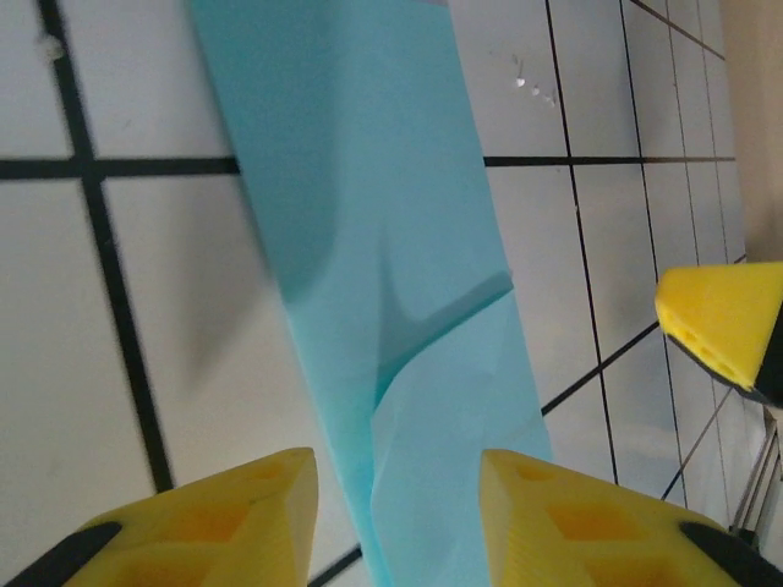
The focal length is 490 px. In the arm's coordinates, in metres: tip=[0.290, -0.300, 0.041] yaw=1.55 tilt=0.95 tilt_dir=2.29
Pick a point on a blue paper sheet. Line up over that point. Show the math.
Blue paper sheet: at (344, 97)
Where the gripper would land: (302, 450)
Error right in the picture: about 0.009 m
Error up in the picture: about 0.091 m
Picture right, in the arm's axes = (cos(yaw), sin(yaw)) = (cos(1.55), sin(1.55)) = (0.021, 1.000)
Picture up, in the arm's axes = (-sin(yaw), cos(yaw)) = (-1.000, 0.021)
Move = error right * picture right + error up * picture up = 0.009 * (0.021, 1.000) + 0.091 * (-1.000, 0.021) = (-0.091, 0.011) m
Target = tip + move = (0.290, -0.300) + (-0.091, 0.011) = (0.199, -0.289) m
Distance to move = sqrt((-0.091)^2 + 0.011^2) = 0.092 m
Lined up to begin with (within 0.02 m)? 0.092 >= 0.02, so no
